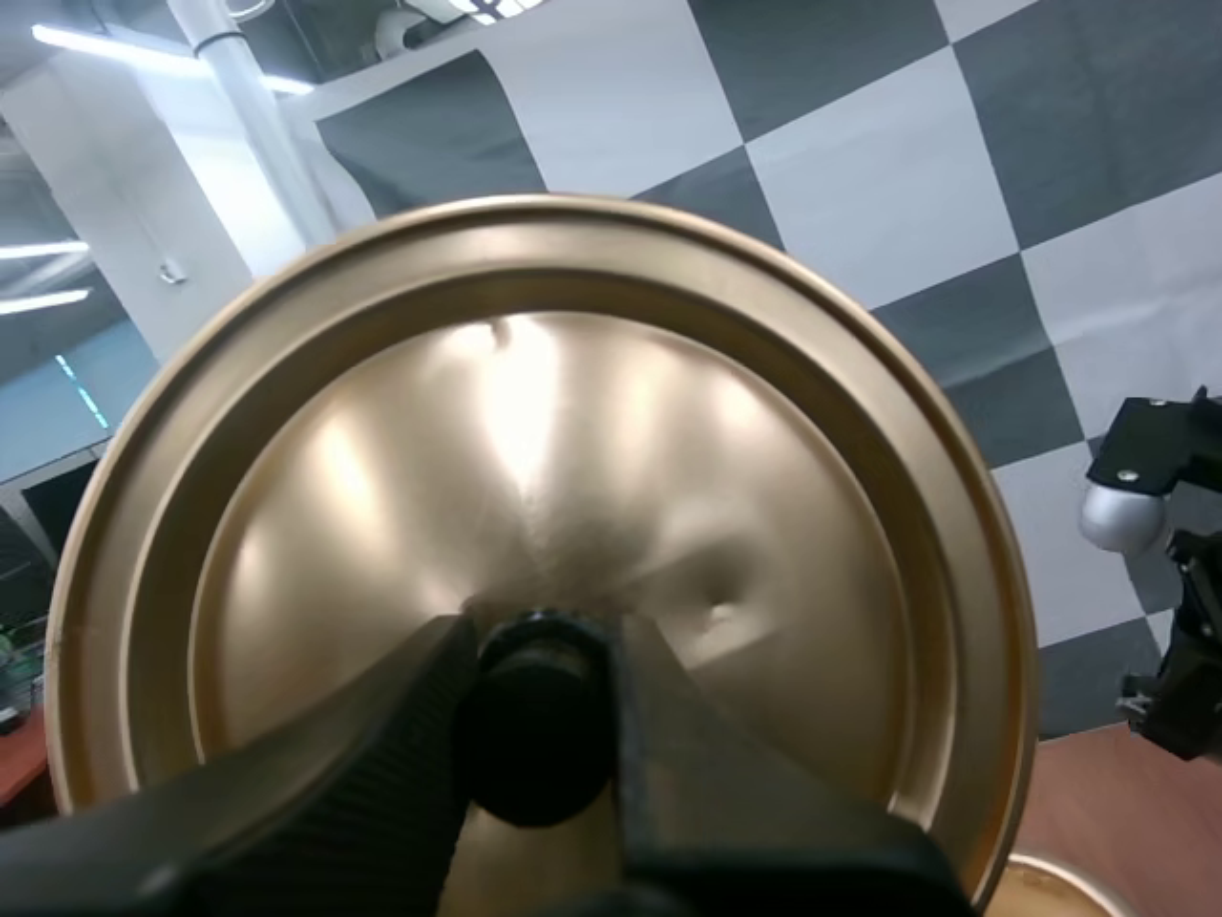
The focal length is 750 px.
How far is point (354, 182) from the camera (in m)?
0.613
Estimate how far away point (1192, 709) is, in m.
0.326
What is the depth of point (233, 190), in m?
3.638
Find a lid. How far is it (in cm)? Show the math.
Pixel: (493, 409)
Endpoints: (95, 478), (1022, 574)
Span in pixels = √((1022 - 95)² + (574 - 478)²) = 932 px
Real span ≈ 17.9 cm
Depth = focal length · real span / span in pixels = 750 · 17.9 / 932 = 14.4 cm
